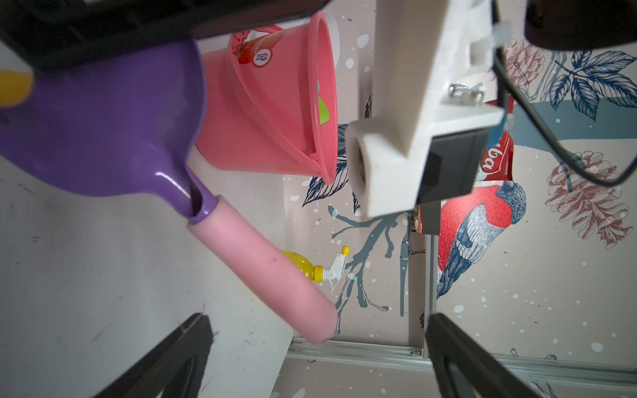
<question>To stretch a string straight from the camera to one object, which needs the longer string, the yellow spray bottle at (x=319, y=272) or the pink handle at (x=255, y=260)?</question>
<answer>the yellow spray bottle</answer>
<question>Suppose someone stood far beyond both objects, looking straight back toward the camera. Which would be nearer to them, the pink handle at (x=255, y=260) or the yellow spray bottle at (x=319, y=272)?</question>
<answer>the yellow spray bottle</answer>
